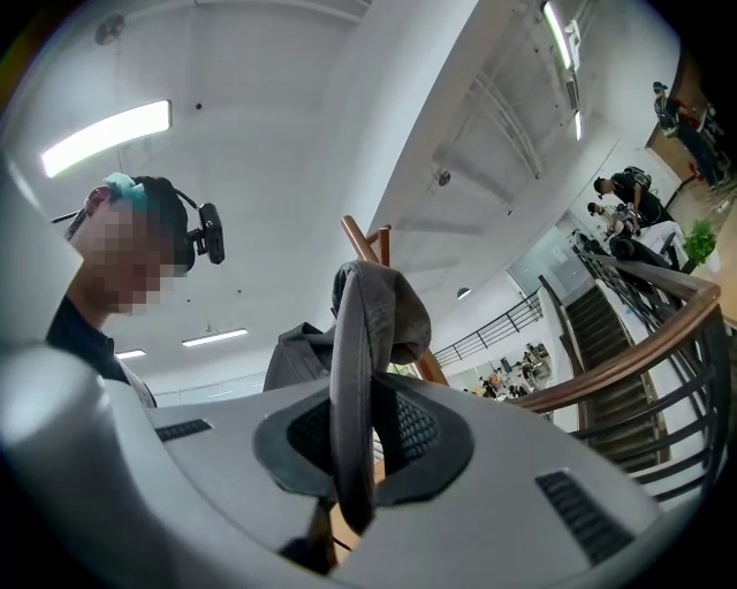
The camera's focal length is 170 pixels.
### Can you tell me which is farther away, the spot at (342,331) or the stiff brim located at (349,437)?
the spot at (342,331)

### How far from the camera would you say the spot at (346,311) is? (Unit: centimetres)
10.3 centimetres

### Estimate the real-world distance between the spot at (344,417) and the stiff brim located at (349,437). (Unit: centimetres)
1.0 centimetres

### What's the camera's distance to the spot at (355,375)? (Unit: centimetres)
8.3 centimetres

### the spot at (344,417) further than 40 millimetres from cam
yes

